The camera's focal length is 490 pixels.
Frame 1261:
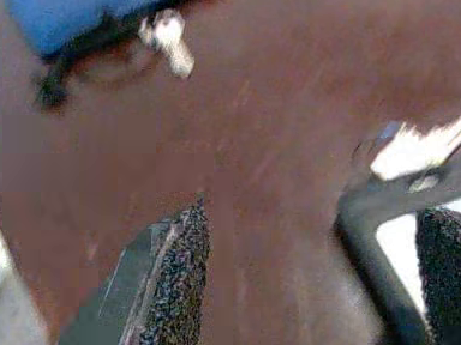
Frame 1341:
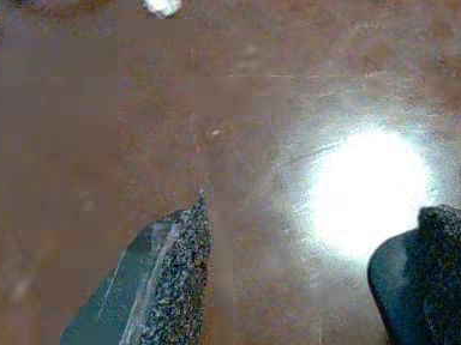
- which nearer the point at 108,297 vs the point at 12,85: the point at 108,297
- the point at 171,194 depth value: 12.4 centimetres
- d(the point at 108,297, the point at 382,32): 11.6 centimetres
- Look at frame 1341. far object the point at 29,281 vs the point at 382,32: the point at 382,32
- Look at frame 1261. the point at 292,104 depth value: 19.4 centimetres
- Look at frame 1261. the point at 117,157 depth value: 19.3 centimetres
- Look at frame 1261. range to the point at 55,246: 16.7 centimetres
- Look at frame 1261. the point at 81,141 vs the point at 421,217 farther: the point at 81,141
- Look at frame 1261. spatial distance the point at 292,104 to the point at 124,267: 12.6 centimetres
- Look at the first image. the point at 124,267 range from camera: 8.4 centimetres
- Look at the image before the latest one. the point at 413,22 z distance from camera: 21.9 centimetres
